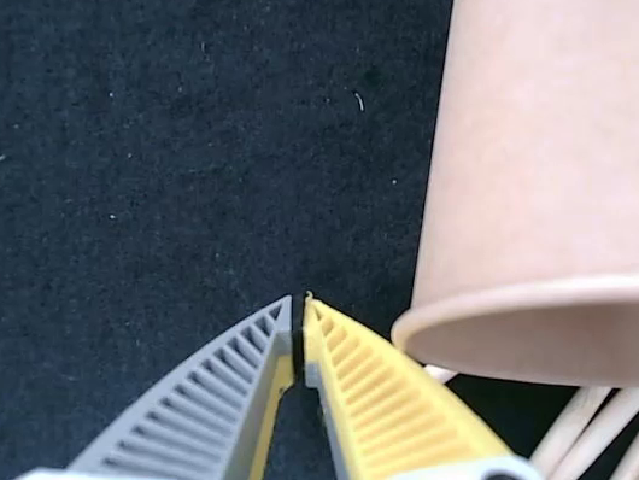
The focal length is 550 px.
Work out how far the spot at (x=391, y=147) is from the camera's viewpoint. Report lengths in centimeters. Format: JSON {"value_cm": 14.0}
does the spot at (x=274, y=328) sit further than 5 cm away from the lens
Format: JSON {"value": true}
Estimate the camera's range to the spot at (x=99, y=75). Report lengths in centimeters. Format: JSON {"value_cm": 14.5}
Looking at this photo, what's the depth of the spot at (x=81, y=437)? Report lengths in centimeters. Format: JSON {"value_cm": 14.0}
